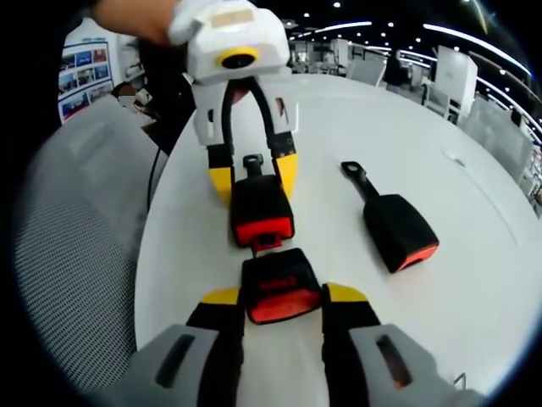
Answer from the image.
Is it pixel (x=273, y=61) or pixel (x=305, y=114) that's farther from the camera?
Pixel (x=305, y=114).
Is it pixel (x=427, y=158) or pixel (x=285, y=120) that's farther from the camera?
Pixel (x=427, y=158).
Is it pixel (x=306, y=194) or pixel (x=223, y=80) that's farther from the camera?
Pixel (x=306, y=194).
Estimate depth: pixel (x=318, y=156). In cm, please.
24.6 cm.
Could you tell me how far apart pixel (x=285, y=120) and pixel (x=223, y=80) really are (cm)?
6.8 cm.
